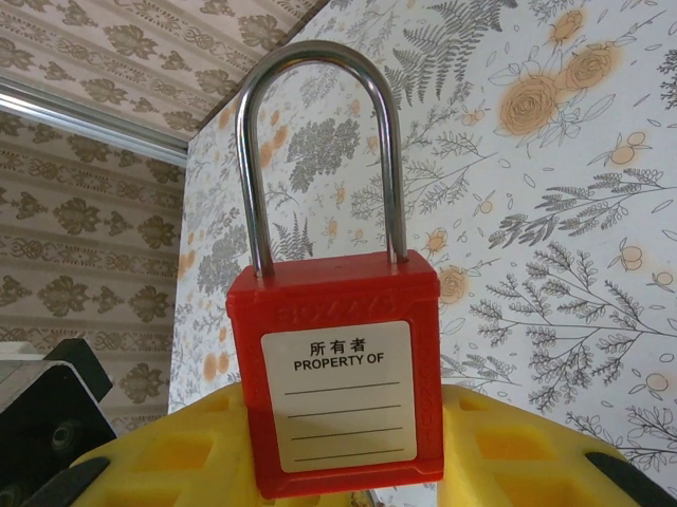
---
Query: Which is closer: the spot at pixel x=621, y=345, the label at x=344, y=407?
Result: the label at x=344, y=407
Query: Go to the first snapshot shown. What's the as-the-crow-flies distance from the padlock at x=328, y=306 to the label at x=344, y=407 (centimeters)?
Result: about 2.2 cm
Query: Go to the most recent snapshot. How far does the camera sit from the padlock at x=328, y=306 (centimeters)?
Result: about 7.4 cm
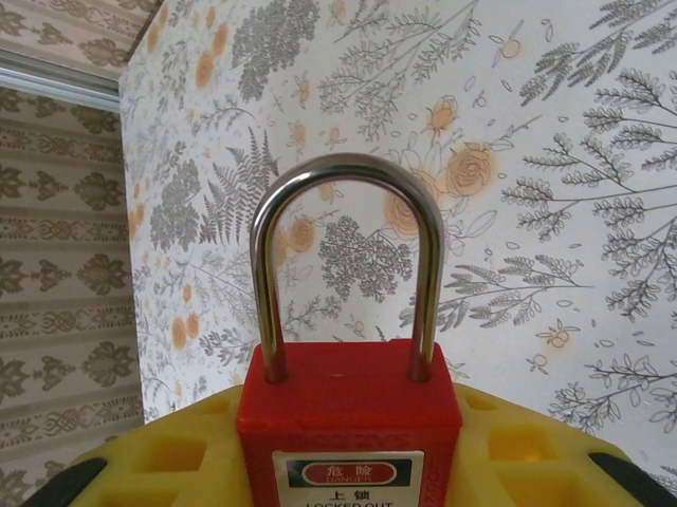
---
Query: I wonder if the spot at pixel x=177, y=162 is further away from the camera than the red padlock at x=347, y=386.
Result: yes
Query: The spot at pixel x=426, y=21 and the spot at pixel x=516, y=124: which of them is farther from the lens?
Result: the spot at pixel x=426, y=21
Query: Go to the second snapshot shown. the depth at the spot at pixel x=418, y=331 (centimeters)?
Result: about 7.5 cm
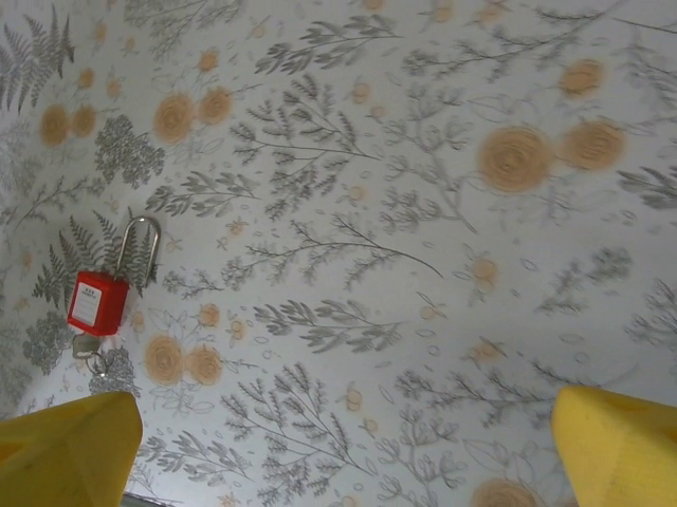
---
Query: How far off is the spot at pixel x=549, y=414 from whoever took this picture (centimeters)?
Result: about 22.5 cm
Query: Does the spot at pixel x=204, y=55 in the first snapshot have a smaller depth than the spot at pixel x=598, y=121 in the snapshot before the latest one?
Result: no
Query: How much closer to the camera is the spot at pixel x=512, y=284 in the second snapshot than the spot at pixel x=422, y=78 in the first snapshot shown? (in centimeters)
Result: 16.5 cm
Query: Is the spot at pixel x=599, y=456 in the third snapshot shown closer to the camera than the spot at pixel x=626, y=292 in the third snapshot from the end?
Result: yes
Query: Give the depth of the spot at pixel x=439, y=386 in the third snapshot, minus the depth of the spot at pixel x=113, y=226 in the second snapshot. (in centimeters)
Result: -43.8 cm
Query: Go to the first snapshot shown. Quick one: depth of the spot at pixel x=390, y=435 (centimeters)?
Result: about 8.2 cm
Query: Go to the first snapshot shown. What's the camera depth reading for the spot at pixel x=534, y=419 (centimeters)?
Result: about 7.4 cm
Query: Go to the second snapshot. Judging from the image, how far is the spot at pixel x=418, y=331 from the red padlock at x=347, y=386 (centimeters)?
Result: about 1.7 cm
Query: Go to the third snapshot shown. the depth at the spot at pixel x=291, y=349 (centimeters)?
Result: about 28.6 cm
